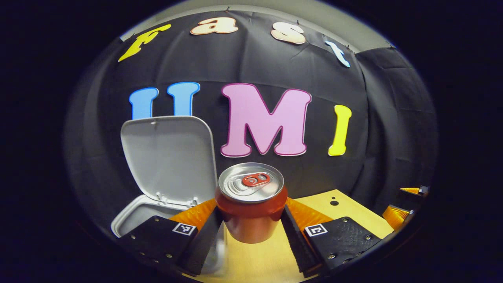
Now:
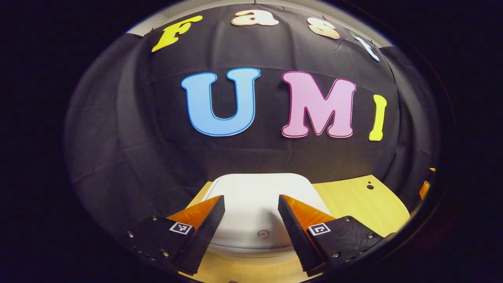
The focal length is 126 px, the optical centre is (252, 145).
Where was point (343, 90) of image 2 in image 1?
[294, 103]
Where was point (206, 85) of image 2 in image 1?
[148, 100]
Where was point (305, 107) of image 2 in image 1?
[246, 124]
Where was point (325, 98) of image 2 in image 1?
[271, 112]
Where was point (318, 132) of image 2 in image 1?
[263, 151]
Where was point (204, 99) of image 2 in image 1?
[145, 116]
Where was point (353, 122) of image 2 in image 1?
[306, 137]
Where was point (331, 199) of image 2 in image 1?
hidden
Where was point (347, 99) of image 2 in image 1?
[300, 112]
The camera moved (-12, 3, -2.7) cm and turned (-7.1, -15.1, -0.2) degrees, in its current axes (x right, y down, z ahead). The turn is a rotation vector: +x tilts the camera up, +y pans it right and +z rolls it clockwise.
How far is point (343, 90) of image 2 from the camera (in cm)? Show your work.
In image 1: (294, 103)
Lens distortion: too large to triangulate
Depth by eye ≈ 39.0 cm
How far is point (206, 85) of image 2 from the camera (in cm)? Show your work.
In image 1: (148, 100)
Lens distortion: too large to triangulate
Depth by eye ≈ 42.4 cm
